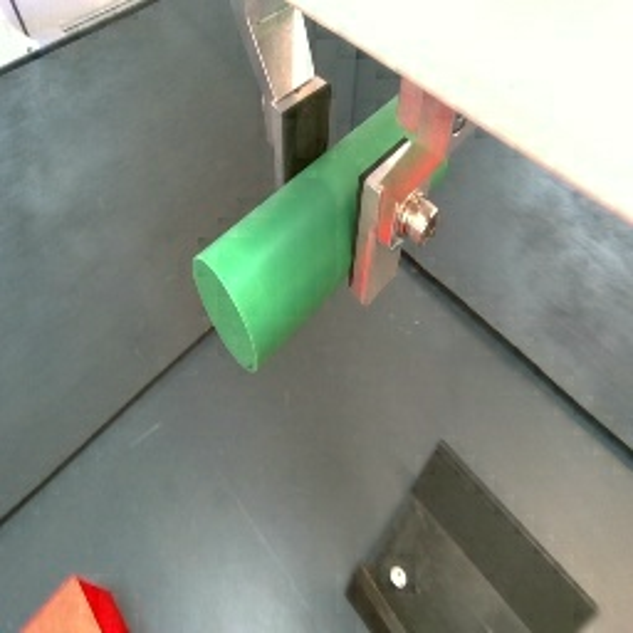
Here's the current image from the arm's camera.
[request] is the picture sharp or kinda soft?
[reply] it's a bit soft and low-res, but the main things are still easy to make out.
[request] What is the depth value of the green round peg at pixel [297, 243] (inches)? Number only.
[reply] 5.0
[request] The surface at [65, 67] or the surface at [253, 221]: which one is farther away from the camera?
[reply] surface at [65, 67]
[request] Is the distance from the camera to the surface at [295, 194] greater than the distance to the surface at [527, 461]? Return a boolean.
[reply] false
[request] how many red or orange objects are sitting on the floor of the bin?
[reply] just one
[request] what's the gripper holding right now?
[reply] a green cylinder
